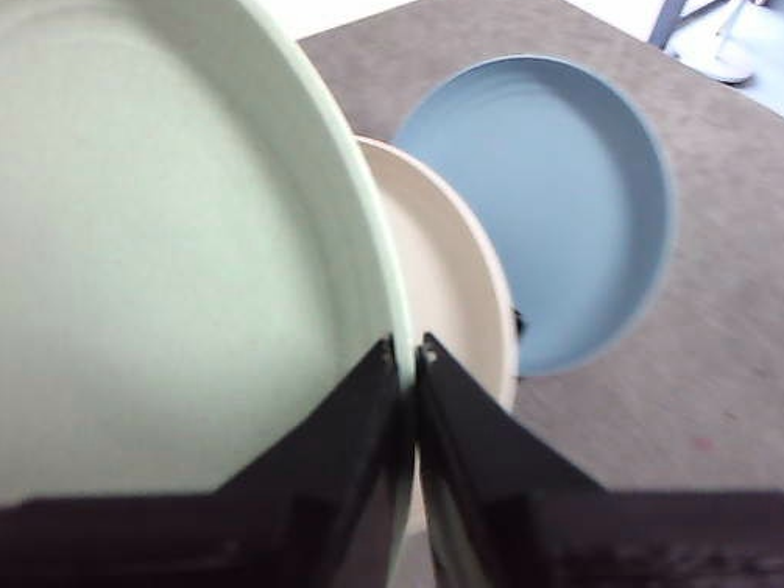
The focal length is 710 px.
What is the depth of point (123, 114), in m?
0.16
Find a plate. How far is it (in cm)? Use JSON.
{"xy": [546, 150], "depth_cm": 45.0}
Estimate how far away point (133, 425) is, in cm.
16.8
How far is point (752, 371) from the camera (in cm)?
51.4
